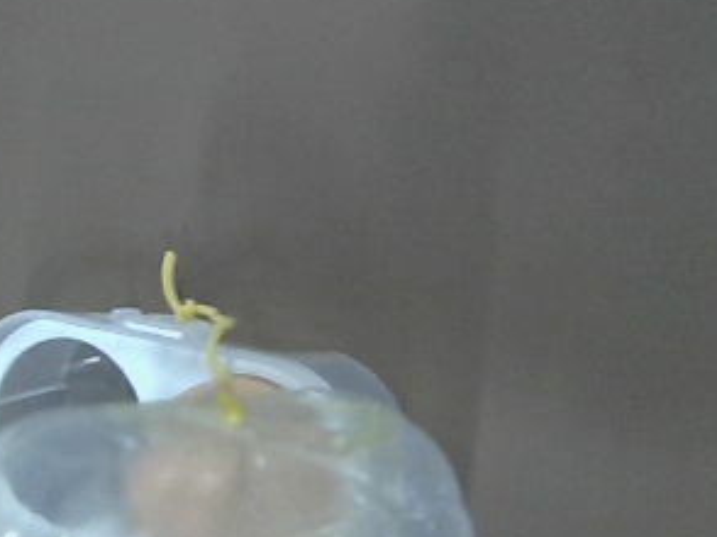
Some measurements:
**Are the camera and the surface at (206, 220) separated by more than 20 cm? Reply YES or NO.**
YES

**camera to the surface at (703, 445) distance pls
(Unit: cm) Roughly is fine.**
24 cm

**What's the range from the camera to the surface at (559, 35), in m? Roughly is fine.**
0.24 m

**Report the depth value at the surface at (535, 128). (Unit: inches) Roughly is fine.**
10 in

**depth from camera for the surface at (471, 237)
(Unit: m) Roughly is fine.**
0.25 m

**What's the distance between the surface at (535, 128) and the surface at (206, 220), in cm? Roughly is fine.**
8 cm

